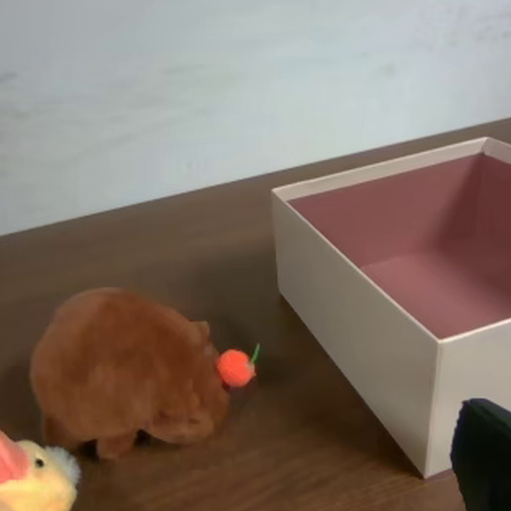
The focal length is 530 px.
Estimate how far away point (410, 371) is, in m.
0.261
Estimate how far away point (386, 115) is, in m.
0.673
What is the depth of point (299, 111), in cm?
63.8
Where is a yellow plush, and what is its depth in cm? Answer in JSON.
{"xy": [15, 503], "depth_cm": 23.9}
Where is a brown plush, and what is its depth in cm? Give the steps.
Position in the image: (124, 358)
Opposite edges: (32, 387), (217, 351)
Size in pixels = √((217 - 32)² + (387 - 351)²) = 188 px
Real size ≈ 10.6 cm
Depth = focal length · real size / size in pixels = 530 · 10.6 / 188 = 29.9 cm
